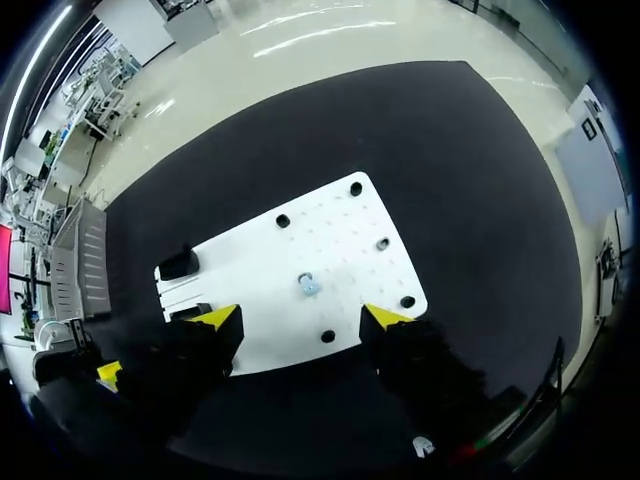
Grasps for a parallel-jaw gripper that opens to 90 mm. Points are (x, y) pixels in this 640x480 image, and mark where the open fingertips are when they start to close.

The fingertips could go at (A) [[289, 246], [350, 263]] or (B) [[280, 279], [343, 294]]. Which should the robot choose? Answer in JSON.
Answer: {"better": "B", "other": "misses"}

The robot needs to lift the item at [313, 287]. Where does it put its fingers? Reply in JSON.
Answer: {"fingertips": [[301, 299], [321, 270]]}

